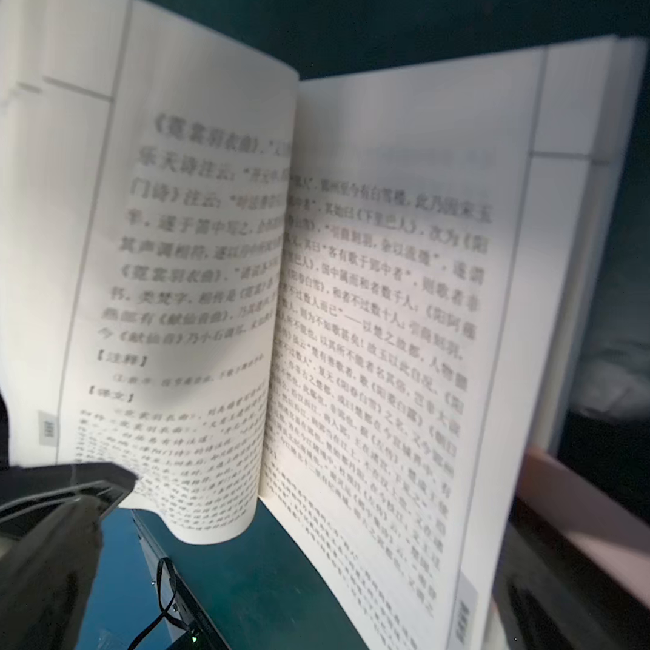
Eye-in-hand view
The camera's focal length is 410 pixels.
In the direction the gripper is pointing, how far off is the page near (439,174) in millimeters?
Answer:
approximately 32 mm
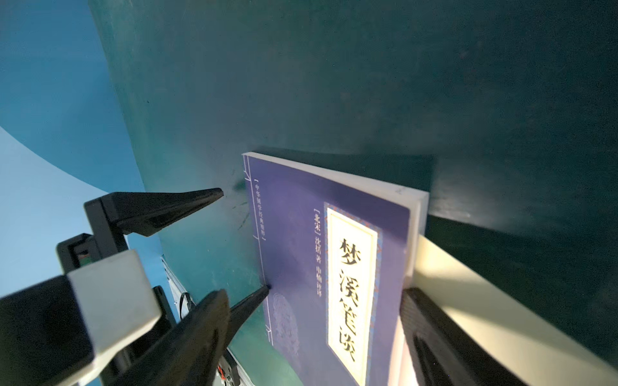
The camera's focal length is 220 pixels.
In the direction the gripper is pointing, how far off is the blue cover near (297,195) in millimeters?
Answer:
approximately 51 mm
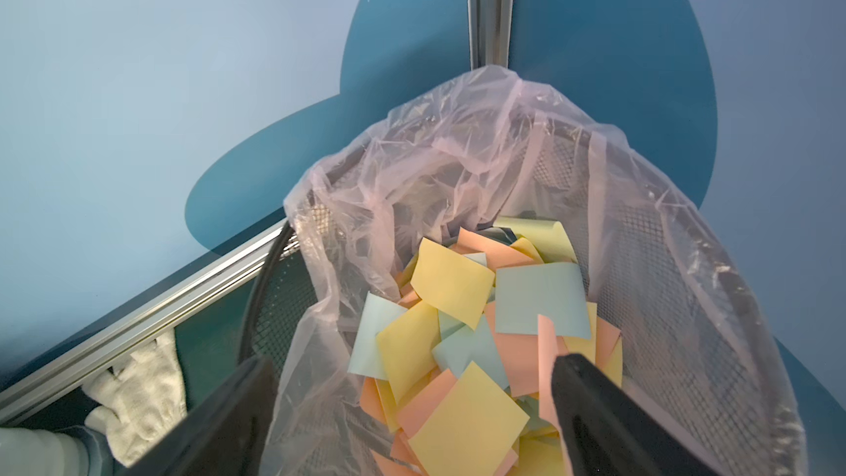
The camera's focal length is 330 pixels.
In the direction the gripper is pointing, how far off is the pale yellow sticky note near (461,445) in millimeters?
Answer:
approximately 71 mm
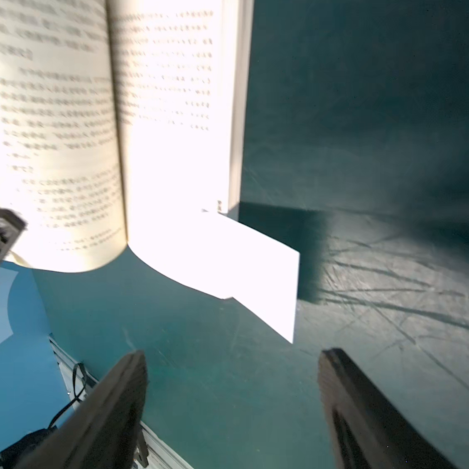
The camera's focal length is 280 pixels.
In the direction the gripper is pointing, how far off is the page near (19,31) in millimeters?
Answer:
approximately 100 mm
